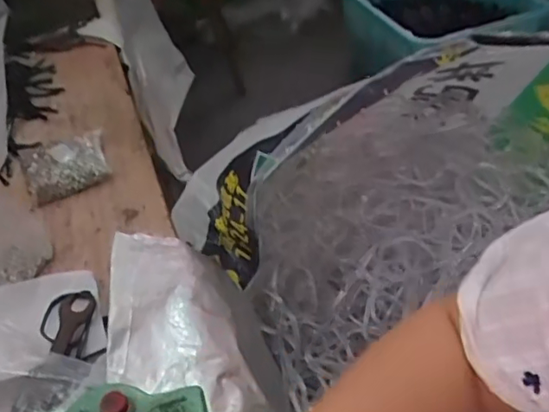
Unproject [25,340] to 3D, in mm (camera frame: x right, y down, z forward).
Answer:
(-242, 131, 539)

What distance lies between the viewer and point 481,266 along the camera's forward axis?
0.344 meters

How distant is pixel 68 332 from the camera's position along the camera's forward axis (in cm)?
58.6

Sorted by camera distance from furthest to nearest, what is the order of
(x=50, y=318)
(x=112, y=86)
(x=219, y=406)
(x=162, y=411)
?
(x=112, y=86), (x=50, y=318), (x=219, y=406), (x=162, y=411)

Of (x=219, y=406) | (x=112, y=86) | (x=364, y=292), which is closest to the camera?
(x=219, y=406)

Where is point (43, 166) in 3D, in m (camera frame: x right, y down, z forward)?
(-0.361, -0.062, 0.869)

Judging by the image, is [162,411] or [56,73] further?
[56,73]

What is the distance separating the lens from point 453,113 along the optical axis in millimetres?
1051

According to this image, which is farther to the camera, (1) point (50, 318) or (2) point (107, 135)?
(2) point (107, 135)

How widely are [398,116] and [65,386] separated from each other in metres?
0.690

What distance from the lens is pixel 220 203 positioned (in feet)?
2.753

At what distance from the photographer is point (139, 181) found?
949 mm

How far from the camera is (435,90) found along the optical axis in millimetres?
942

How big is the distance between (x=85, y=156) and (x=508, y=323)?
795 mm

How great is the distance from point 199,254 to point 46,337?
0.223 meters

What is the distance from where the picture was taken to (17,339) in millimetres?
531

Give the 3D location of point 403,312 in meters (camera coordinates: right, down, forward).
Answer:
(0.191, 0.158, 0.853)

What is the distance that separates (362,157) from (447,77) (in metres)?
0.244

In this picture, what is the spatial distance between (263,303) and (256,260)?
108 mm

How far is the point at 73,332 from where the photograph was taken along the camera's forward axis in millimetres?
586

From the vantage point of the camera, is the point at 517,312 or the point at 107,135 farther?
the point at 107,135

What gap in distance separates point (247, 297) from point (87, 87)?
0.692m

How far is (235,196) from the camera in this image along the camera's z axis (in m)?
0.758
